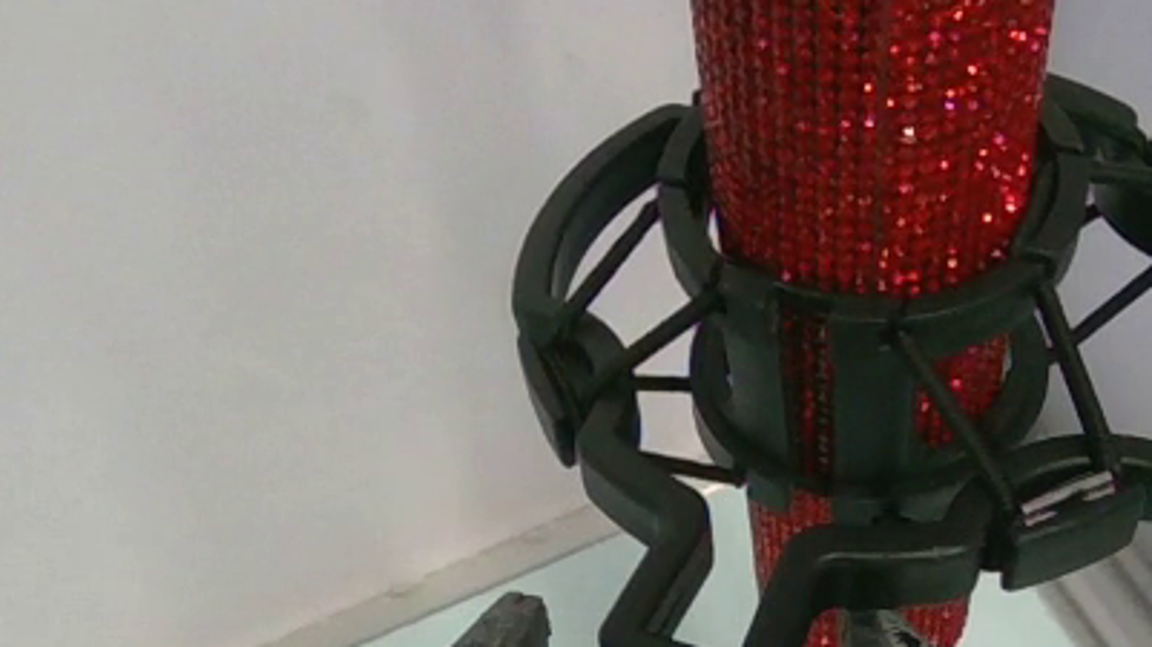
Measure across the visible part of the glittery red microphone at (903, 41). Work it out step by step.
Actual size ≈ 3.6 cm
Edge pixels: (696, 41), (1047, 41)
Size in pixels = 1047 - 696 = 351 px
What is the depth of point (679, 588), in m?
0.130
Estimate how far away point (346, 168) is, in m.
0.435
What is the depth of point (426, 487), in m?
0.557
